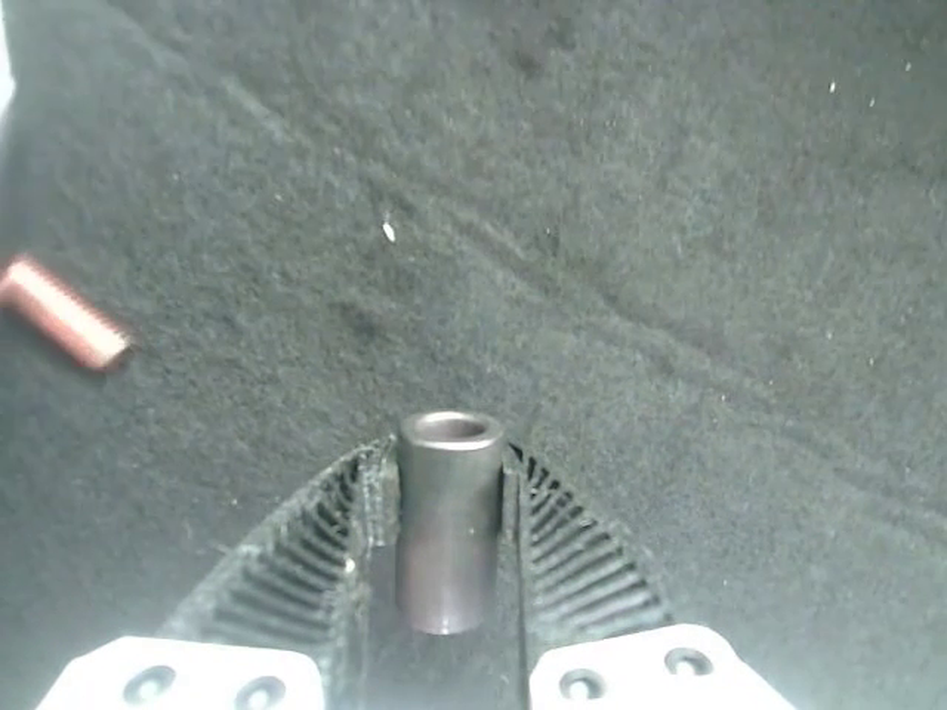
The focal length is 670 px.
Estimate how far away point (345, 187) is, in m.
0.149
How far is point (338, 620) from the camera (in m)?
0.085
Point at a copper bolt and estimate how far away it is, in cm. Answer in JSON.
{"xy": [34, 292], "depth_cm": 13.8}
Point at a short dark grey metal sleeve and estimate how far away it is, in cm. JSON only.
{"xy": [449, 450], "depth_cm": 11.1}
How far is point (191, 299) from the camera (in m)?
0.144
